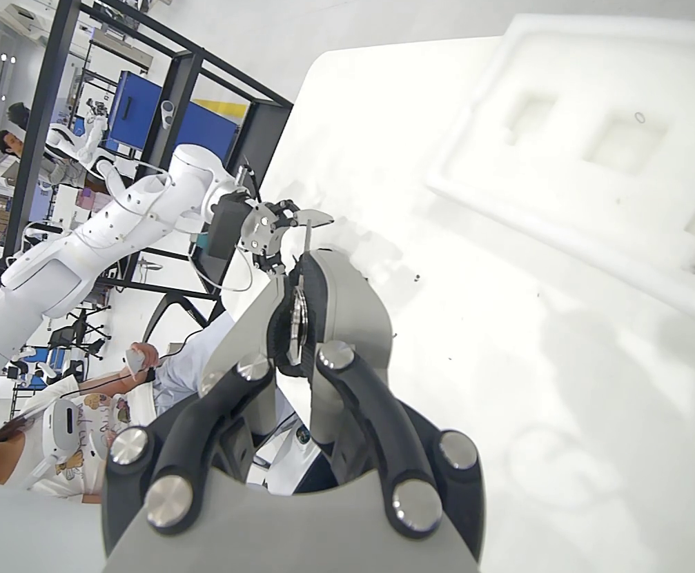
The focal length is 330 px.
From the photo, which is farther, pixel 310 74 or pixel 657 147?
pixel 310 74

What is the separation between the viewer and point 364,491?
64mm

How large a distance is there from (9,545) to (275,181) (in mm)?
685

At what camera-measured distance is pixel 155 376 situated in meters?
0.97

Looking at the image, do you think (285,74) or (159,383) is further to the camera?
(285,74)

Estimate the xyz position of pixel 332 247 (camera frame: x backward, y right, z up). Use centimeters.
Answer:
(-55.0, -2.9, 6.4)

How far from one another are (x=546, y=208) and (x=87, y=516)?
2.044 ft

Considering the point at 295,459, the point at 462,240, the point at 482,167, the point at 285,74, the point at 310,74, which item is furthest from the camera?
the point at 285,74

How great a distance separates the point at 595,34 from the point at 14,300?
0.83 meters

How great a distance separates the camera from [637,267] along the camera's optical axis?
26.6 cm

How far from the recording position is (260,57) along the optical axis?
2.14 meters

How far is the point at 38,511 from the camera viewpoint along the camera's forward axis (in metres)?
0.32

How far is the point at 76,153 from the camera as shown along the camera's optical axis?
2.17m

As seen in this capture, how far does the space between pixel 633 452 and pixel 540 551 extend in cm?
12.3

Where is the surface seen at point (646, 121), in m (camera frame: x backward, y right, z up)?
(-0.275, 0.249, 0.137)

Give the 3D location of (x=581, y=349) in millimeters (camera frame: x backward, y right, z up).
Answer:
(-312, 209, -57)

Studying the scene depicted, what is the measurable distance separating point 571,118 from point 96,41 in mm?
4662

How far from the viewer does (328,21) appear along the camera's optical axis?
65.81 inches

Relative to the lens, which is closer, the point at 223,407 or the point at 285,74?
the point at 223,407

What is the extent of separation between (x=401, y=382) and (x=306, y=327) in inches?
13.49

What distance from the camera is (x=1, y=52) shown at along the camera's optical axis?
3552 millimetres

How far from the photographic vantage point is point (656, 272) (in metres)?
0.26

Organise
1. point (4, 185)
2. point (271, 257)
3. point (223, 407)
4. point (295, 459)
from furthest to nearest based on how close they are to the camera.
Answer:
point (4, 185) > point (295, 459) > point (271, 257) > point (223, 407)
